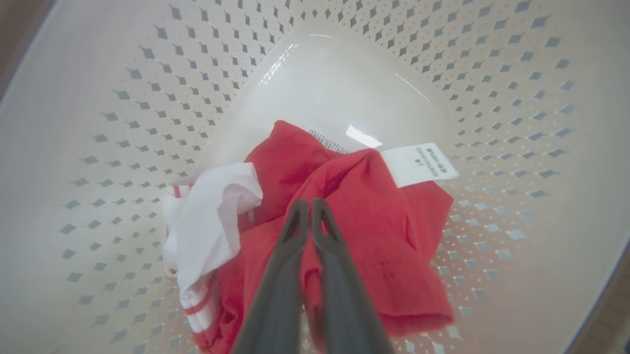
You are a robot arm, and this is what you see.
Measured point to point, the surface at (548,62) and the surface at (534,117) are 2.9 centimeters apart.
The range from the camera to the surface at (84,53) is 9.9 centimeters.
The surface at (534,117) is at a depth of 12.9 centimeters.
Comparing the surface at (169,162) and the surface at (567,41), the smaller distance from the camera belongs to the surface at (567,41).
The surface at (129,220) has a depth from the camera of 17.2 centimeters.
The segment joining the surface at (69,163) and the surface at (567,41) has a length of 25.3 centimeters.
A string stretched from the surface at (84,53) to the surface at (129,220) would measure 11.6 centimeters.
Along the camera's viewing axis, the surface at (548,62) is 11.5 centimeters out.
